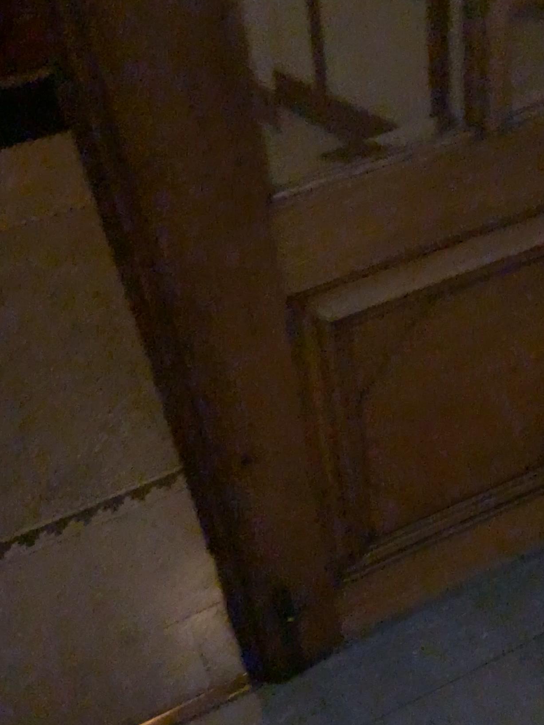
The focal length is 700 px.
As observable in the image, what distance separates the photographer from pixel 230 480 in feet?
3.86

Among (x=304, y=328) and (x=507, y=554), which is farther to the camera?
(x=507, y=554)

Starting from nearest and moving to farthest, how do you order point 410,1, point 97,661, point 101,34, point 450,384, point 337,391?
point 101,34 < point 337,391 < point 450,384 < point 97,661 < point 410,1

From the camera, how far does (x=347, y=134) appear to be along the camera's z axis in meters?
4.00

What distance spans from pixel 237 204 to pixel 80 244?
110 inches

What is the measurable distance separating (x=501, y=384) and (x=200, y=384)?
1.99ft

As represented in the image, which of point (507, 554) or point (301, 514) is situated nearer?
point (301, 514)

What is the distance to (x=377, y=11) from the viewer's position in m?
3.34

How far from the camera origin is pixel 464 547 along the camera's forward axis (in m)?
1.55

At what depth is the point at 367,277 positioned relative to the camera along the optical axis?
3.53 ft

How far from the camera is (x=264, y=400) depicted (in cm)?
111

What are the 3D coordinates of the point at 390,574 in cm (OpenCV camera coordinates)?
(25, 45, 150)

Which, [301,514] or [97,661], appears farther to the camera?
[97,661]

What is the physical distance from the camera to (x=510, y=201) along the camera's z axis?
110cm

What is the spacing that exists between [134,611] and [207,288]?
3.49 feet

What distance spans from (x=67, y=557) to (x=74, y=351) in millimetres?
1018

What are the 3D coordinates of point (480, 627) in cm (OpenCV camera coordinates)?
(45, 58, 154)

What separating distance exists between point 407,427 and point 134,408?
4.28ft

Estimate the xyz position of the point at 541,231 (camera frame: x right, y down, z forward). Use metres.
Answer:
(0.45, -0.22, 1.16)

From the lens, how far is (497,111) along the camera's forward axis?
3.35 ft

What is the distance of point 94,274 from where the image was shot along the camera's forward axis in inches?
127

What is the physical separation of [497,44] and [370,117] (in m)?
2.82

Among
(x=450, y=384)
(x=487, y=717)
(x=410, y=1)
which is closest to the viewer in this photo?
(x=450, y=384)
